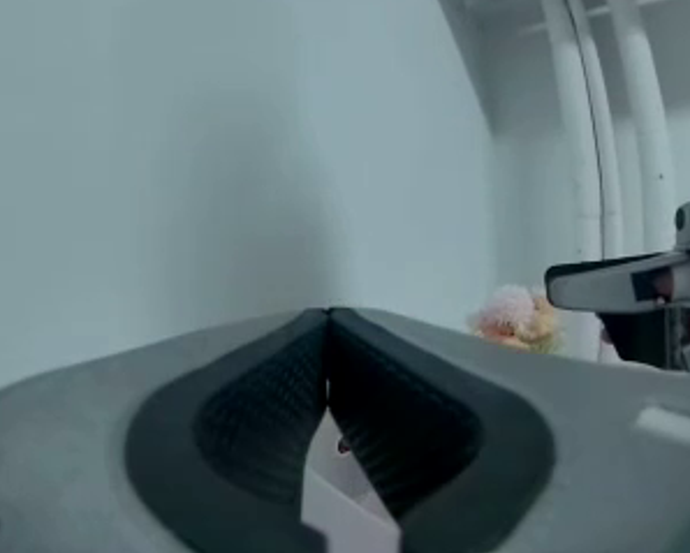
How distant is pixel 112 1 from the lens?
0.223 meters

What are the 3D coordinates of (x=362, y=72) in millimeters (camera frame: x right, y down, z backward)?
(33, -346, -530)

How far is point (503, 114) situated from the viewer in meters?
1.100

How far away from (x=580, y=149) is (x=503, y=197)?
14.53 inches

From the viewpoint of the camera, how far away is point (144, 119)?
28.4cm

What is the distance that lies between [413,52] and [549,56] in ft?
2.341

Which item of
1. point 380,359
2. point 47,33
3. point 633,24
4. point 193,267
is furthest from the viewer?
point 633,24

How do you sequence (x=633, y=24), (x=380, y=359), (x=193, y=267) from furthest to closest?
(x=633, y=24) → (x=193, y=267) → (x=380, y=359)

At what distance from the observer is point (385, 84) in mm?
588

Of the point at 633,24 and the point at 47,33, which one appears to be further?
the point at 633,24

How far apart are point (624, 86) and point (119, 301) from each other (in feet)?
4.083

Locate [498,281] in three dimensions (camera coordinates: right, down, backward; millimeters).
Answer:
(522, 35, -1188)

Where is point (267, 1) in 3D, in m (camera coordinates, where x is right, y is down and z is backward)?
(-0.105, -0.357, -0.357)

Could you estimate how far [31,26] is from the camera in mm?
181

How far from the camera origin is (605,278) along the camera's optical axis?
22.2 cm

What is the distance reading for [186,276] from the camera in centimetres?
35.2

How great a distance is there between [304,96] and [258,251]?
0.224m

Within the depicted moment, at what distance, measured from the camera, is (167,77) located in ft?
0.952

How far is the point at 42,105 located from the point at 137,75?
96mm

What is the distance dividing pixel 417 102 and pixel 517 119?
622 millimetres

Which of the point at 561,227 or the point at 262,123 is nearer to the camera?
the point at 262,123

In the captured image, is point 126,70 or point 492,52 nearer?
point 126,70

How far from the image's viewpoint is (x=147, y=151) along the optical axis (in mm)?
294
